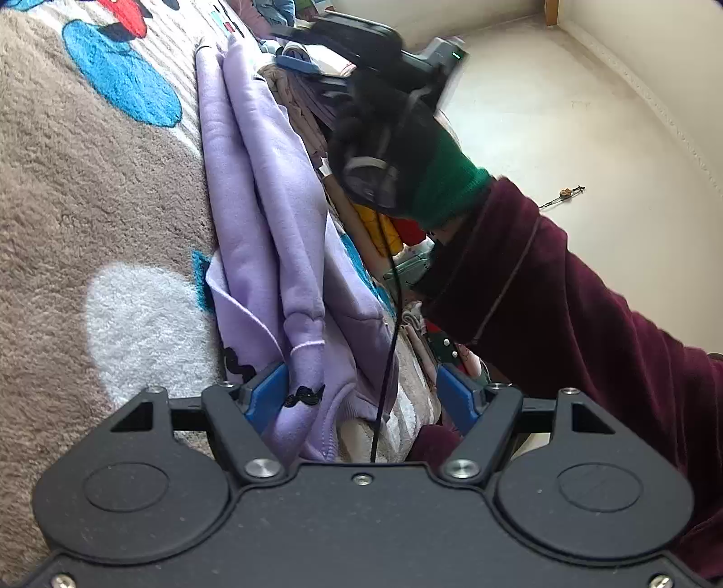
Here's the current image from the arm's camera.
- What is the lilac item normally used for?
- Wearing as clothing
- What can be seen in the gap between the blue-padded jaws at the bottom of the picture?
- Part of a purple garment
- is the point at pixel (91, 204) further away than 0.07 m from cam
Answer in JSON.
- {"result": true}
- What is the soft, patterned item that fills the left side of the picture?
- It is a fuzzy brownish-grey blanket with a colourful print.
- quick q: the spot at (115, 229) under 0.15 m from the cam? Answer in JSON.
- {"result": true}
